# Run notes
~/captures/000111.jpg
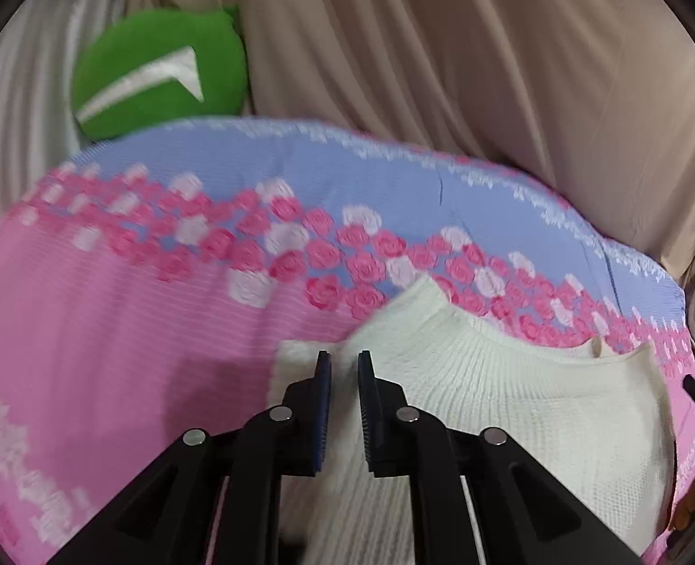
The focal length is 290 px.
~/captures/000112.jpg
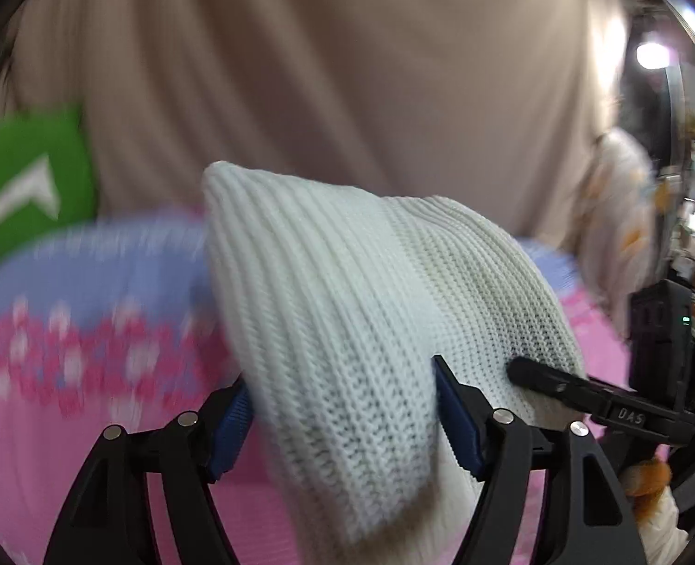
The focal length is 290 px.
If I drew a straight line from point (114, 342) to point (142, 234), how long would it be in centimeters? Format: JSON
{"value_cm": 17.4}

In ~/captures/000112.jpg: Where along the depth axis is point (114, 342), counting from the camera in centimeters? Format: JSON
{"value_cm": 20.4}

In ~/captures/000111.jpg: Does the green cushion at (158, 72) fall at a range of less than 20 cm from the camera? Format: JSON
{"value": false}

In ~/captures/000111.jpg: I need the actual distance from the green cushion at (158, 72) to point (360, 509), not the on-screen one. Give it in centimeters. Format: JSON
{"value_cm": 56.8}

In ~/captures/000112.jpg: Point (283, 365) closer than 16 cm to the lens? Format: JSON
{"value": true}

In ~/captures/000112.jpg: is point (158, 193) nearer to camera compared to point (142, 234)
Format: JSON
{"value": false}

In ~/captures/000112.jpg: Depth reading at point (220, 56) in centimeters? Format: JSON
{"value_cm": 28.5}

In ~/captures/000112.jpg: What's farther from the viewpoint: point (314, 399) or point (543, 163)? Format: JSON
{"value": "point (543, 163)"}

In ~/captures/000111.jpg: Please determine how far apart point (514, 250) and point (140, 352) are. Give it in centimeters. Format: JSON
{"value_cm": 36.1}

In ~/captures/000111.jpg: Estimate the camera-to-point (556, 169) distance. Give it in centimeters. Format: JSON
{"value_cm": 39.3}

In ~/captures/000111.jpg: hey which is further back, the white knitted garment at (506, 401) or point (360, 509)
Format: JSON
{"value": "white knitted garment at (506, 401)"}

